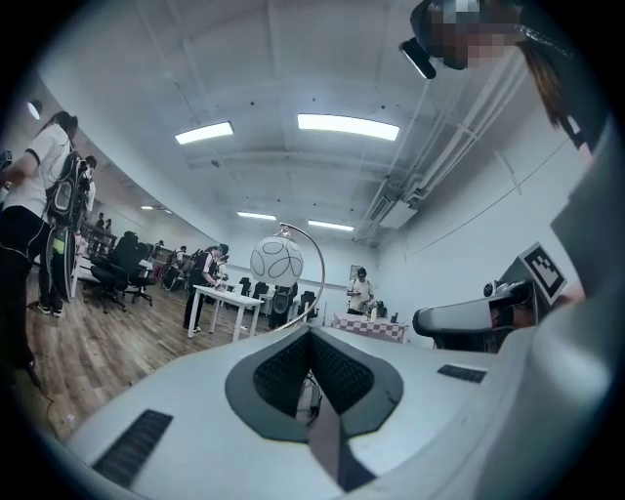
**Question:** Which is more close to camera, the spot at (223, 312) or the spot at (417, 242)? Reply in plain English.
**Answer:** the spot at (417, 242)

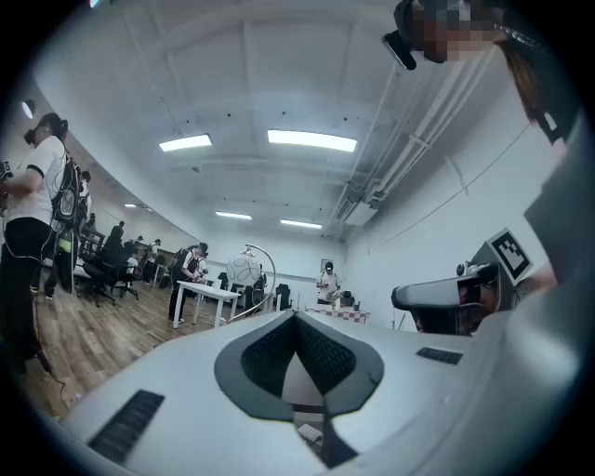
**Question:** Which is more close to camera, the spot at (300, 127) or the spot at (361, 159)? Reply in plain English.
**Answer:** the spot at (300, 127)

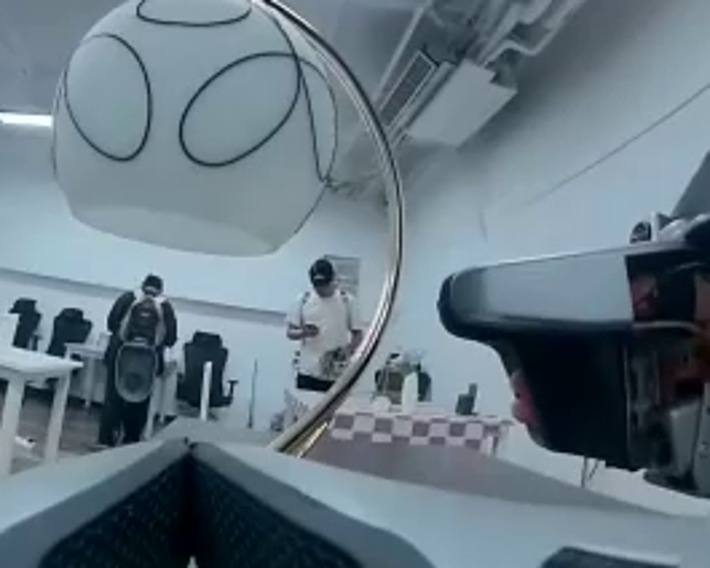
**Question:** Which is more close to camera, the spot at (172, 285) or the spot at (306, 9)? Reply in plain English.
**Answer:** the spot at (306, 9)

